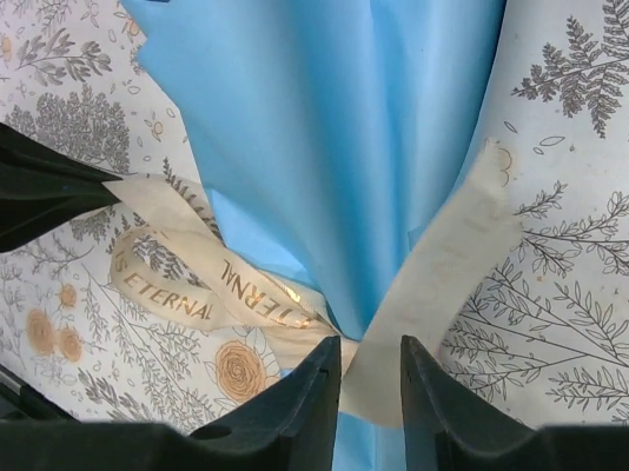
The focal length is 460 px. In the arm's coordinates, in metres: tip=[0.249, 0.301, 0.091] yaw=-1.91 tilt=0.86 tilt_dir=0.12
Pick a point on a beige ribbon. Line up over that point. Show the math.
Beige ribbon: pixel (238, 293)
Spot straight below the gripper: (399, 333)
Offset right in the image ≈ -0.076 m
Offset up in the image ≈ 0.009 m
Image right, in the arm's axes = (cos(yaw), sin(yaw)) = (cos(-1.91), sin(-1.91)) = (-0.333, -0.943)
Image up, in the arm's axes = (-sin(yaw), cos(yaw)) = (0.943, -0.333)
Move = offset right * image right + offset up * image up = -0.076 * (-0.333, -0.943) + 0.009 * (0.943, -0.333) = (0.034, 0.069) m
New position = tip + move = (0.249, 0.301) + (0.034, 0.069) = (0.283, 0.370) m
Distance to move = sqrt(0.034^2 + 0.069^2) = 0.077 m
Lined up to begin with (within 0.02 m)? 0.077 >= 0.02, so no
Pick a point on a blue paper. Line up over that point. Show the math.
Blue paper: pixel (330, 111)
Spot straight below the gripper: (399, 333)
Offset right in the image ≈ -0.019 m
Offset up in the image ≈ 0.077 m
Image right, in the arm's axes = (cos(yaw), sin(yaw)) = (cos(-1.91), sin(-1.91)) = (-0.333, -0.943)
Image up, in the arm's axes = (-sin(yaw), cos(yaw)) = (0.943, -0.333)
Move = offset right * image right + offset up * image up = -0.019 * (-0.333, -0.943) + 0.077 * (0.943, -0.333) = (0.079, -0.008) m
New position = tip + move = (0.249, 0.301) + (0.079, -0.008) = (0.328, 0.293) m
Distance to move = sqrt(0.079^2 + (-0.008)^2) = 0.079 m
Lined up to begin with (within 0.02 m)? 0.079 >= 0.02, so no
